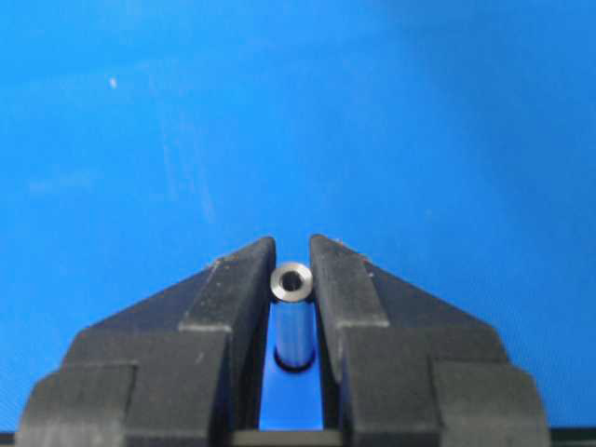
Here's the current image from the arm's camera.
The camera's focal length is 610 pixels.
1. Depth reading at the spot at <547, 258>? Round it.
The spot at <547, 258> sits about 26cm away.
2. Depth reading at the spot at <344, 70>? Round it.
The spot at <344, 70> sits about 32cm away.
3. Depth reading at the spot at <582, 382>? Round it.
The spot at <582, 382> sits about 23cm away.
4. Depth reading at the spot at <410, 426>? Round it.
The spot at <410, 426> sits about 8cm away.
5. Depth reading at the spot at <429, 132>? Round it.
The spot at <429, 132> sits about 30cm away.
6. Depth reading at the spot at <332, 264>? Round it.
The spot at <332, 264> sits about 13cm away.
